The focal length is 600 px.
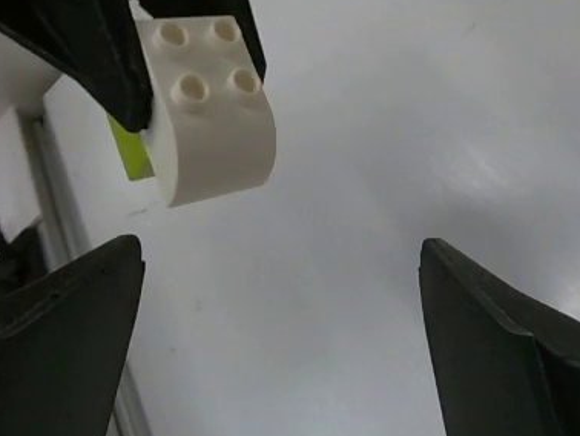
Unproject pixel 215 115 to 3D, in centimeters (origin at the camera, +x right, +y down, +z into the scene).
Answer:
(-1.9, -2.7, 15.7)

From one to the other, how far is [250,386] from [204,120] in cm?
31.8

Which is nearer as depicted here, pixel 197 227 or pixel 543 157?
pixel 543 157

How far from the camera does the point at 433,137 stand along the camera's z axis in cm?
41.4

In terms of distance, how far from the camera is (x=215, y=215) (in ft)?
1.663

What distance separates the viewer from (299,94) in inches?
19.49

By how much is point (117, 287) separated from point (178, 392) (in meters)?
0.362

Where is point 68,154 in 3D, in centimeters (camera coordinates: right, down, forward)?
(-24.2, -7.0, 65.7)

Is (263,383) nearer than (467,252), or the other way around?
(467,252)

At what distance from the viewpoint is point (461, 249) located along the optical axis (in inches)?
14.94

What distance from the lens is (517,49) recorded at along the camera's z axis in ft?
1.302

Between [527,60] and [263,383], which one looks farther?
[263,383]

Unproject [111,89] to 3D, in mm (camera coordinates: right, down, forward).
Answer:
(-47, -34, 158)

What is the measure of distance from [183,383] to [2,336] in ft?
1.327

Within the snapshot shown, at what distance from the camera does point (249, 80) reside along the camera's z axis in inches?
6.44

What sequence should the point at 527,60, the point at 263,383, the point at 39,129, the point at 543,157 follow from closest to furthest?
the point at 543,157
the point at 527,60
the point at 263,383
the point at 39,129

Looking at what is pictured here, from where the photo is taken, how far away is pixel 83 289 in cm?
11.4

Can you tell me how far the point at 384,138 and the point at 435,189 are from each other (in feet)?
0.194

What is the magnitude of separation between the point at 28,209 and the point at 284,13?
13.73 inches

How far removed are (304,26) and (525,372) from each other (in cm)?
47.4

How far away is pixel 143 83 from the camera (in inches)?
5.98

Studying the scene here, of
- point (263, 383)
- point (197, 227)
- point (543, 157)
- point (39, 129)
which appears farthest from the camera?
point (39, 129)

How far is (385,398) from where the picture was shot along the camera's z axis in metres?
0.379
